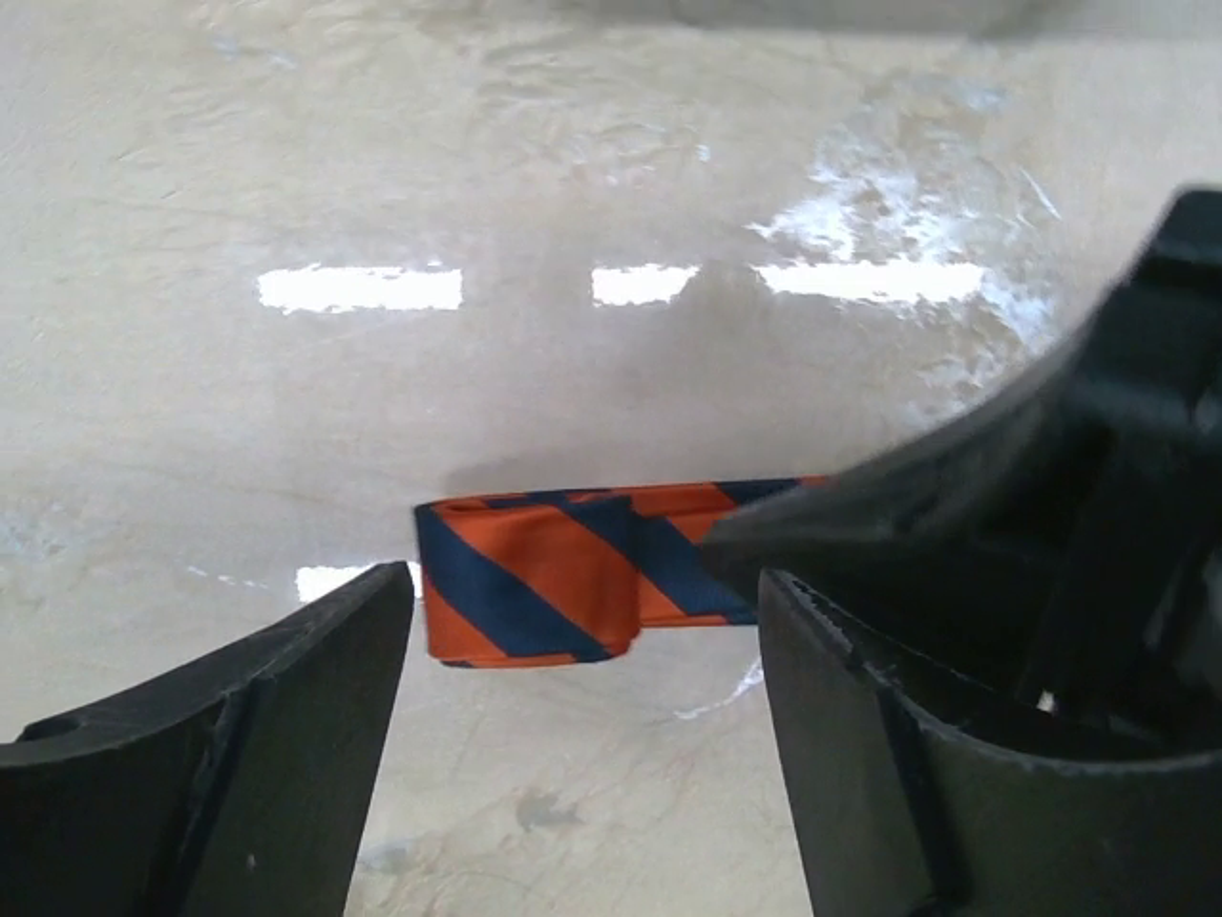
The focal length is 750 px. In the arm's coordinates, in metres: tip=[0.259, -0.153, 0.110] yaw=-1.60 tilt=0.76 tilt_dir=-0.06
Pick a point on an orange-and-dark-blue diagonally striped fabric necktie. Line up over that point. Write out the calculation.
Orange-and-dark-blue diagonally striped fabric necktie: at (545, 577)
Spot straight below the gripper: (584, 535)
Gap right in the image: about -0.011 m
Gap up in the image: about -0.011 m
Image right, in the arm's axes = (cos(yaw), sin(yaw)) = (cos(-1.60), sin(-1.60)) = (-0.029, -1.000)
Image up, in the arm's axes = (-sin(yaw), cos(yaw)) = (1.000, -0.029)
Move = gap right * image right + gap up * image up = -0.011 * (-0.029, -1.000) + (-0.011) * (1.000, -0.029) = (-0.011, 0.011) m
Goal = tip + move = (0.259, -0.153) + (-0.011, 0.011) = (0.248, -0.142) m
Length of the move = sqrt((-0.011)^2 + 0.011^2) = 0.016 m
Already lined up (within 0.02 m)? 0.016 < 0.02, so yes
